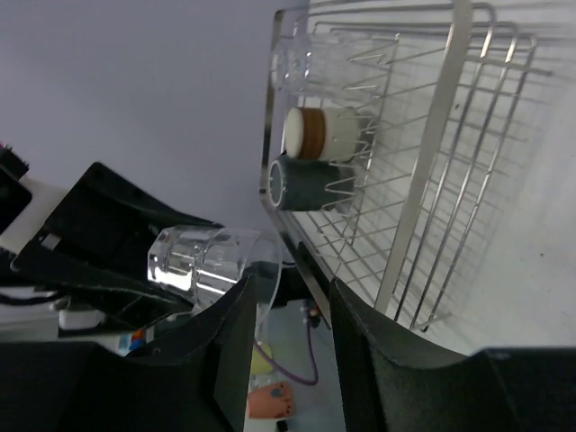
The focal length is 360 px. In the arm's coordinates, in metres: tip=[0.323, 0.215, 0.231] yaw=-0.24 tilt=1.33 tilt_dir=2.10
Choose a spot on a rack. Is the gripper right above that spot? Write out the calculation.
Rack: at (451, 166)
Spot straight below the gripper: right of the picture
Gap right in the picture ≈ -0.144 m
Gap up in the picture ≈ 0.051 m
Picture right, in the arm's axes = (cos(yaw), sin(yaw)) = (cos(-0.24), sin(-0.24)) = (0.971, -0.238)
Picture up, in the arm's axes = (-sin(yaw), cos(yaw)) = (0.238, 0.971)
Move = gap right × picture right + gap up × picture up = -0.144 × (0.971, -0.238) + 0.051 × (0.238, 0.971) = (-0.128, 0.084) m
Target = tip + move = (0.323, 0.215) + (-0.128, 0.084) = (0.195, 0.299) m
Distance to move = √((-0.128)² + 0.084²) = 0.153 m
Lined up (within 0.02 m)? 0.153 ≥ 0.02, so no
